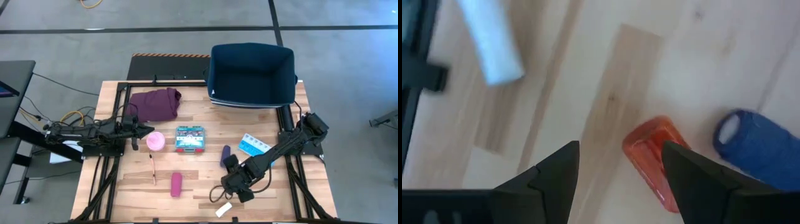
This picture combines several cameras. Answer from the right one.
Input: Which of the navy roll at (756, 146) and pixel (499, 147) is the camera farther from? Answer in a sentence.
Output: In this photo, of the navy roll at (756, 146) and pixel (499, 147), the more distant one is pixel (499, 147).
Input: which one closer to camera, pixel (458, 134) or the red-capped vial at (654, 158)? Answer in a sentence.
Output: The nearer to the camera, of pixel (458, 134) and the red-capped vial at (654, 158), is the red-capped vial at (654, 158).
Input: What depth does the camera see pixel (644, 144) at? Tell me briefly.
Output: The camera is separated from pixel (644, 144) by 14.9cm.
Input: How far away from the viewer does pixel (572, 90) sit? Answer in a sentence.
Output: Relative to the camera, pixel (572, 90) sits at a depth of 16.4cm.
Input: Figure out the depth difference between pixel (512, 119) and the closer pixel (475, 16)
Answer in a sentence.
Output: Relative to the camera, pixel (512, 119) is deeper than pixel (475, 16) by 3.0cm.
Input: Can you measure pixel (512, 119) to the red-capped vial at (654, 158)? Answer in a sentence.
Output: The distance from pixel (512, 119) to the red-capped vial at (654, 158) is 11.8cm.
